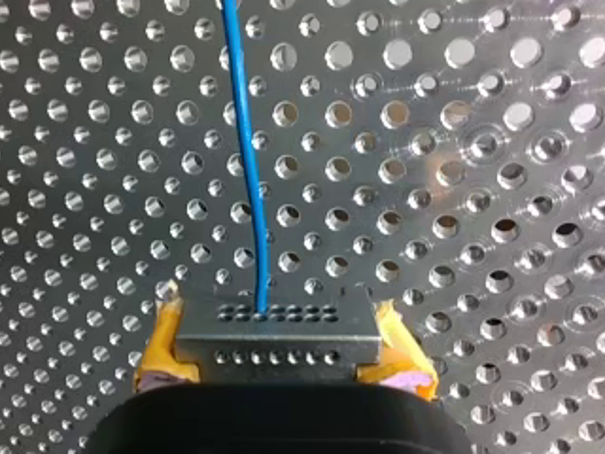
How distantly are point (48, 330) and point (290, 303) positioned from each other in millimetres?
212

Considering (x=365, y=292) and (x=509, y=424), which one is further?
(x=509, y=424)

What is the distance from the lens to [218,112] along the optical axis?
220mm

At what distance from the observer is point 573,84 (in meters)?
0.188

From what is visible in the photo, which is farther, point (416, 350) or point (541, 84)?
point (541, 84)

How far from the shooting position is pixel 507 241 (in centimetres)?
21.1

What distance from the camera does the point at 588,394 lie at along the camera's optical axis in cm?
22.4

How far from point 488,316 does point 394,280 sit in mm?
38

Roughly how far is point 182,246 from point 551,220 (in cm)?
14.5

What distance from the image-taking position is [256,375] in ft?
0.375

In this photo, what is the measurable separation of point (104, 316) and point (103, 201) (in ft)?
0.197

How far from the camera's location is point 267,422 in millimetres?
78

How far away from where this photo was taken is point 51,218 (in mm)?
259

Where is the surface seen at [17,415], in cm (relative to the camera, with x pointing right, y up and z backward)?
(-16.1, -10.7, -31.3)

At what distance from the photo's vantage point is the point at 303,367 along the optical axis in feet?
0.373

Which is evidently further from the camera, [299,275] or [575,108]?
[299,275]

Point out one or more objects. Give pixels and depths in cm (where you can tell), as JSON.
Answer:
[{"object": "connector", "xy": [278, 328], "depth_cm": 11.4}, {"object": "table", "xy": [530, 190], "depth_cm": 20.2}, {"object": "blue cable", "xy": [244, 142]}]

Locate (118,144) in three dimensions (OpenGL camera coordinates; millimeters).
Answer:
(-77, 35, -236)
